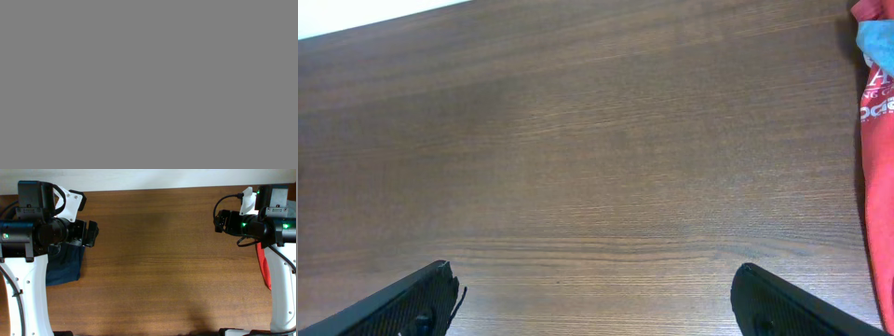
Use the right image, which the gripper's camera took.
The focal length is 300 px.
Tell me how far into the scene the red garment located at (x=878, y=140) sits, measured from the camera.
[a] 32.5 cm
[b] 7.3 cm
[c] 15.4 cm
a
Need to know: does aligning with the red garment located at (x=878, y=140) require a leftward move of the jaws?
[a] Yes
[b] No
b
